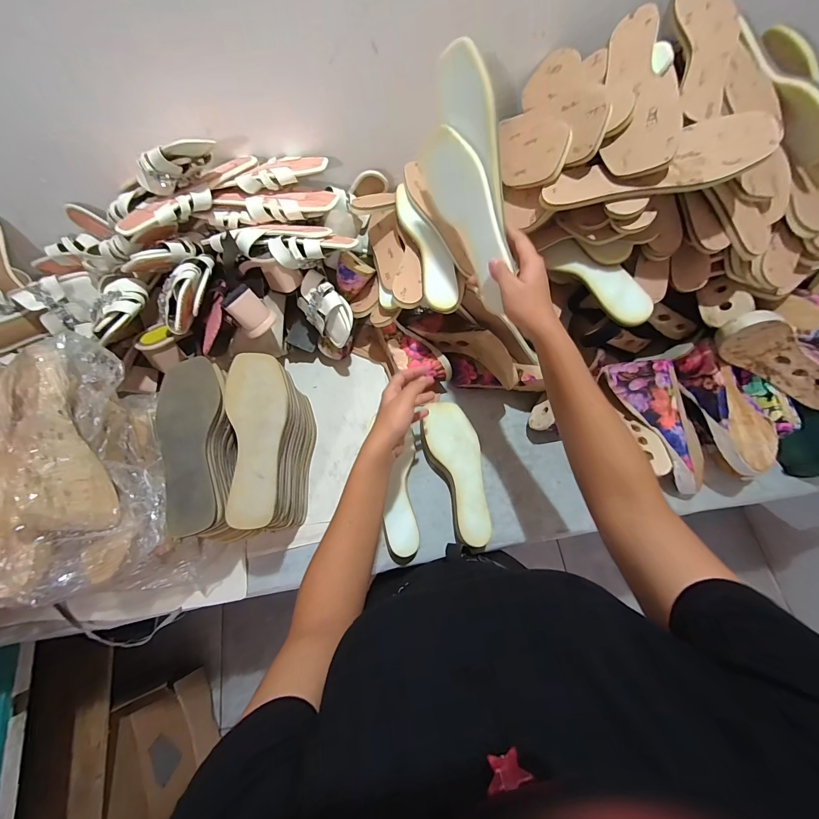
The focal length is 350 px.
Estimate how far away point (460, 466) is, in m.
0.571
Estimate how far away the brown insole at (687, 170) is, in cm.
42.4
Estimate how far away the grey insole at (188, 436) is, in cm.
46.0
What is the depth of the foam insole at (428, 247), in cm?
54.9
